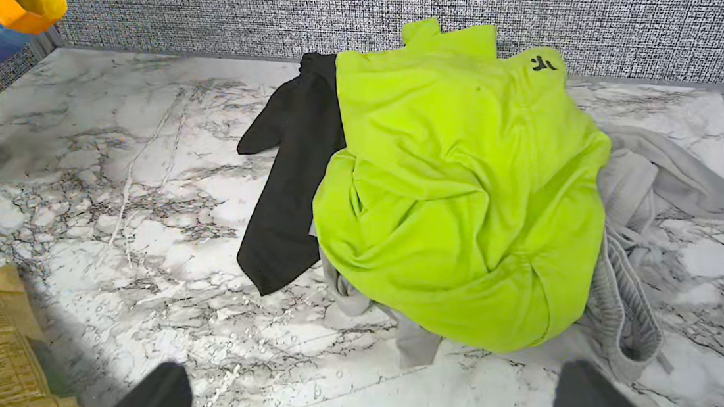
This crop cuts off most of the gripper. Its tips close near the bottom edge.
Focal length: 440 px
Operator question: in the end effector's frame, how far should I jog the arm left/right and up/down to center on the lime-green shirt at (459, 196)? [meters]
You'd move 0.075 m to the right and 0.121 m down.

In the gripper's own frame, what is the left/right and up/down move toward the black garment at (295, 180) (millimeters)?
The alignment correction needed for the black garment at (295, 180) in the end effector's frame is 84 mm to the left and 174 mm down.

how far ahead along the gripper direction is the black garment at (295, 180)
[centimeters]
Around 36.0 cm forward.

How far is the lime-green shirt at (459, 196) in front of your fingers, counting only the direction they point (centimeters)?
Roughly 24.9 cm ahead of the tips.

